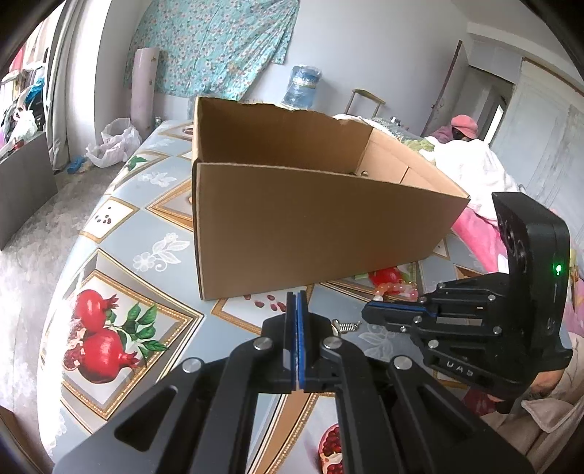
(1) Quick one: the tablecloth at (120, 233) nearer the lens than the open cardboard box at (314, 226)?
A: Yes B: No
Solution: B: No
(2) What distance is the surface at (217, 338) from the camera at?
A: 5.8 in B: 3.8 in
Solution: A: 5.8 in
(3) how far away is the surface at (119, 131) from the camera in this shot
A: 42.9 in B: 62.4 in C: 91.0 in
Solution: A: 42.9 in
